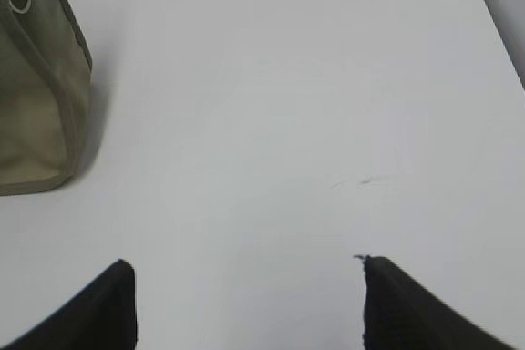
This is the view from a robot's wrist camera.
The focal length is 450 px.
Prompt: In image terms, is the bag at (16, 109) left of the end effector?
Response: Yep.

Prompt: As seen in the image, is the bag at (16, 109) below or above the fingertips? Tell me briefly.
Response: The bag at (16, 109) appears above the fingertips in the image.

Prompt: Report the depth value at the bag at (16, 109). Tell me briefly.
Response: Approximately 35.1 cm.

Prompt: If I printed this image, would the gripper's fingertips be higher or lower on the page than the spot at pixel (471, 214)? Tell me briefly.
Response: In the image, the gripper's fingertips appear lower than the spot at pixel (471, 214).

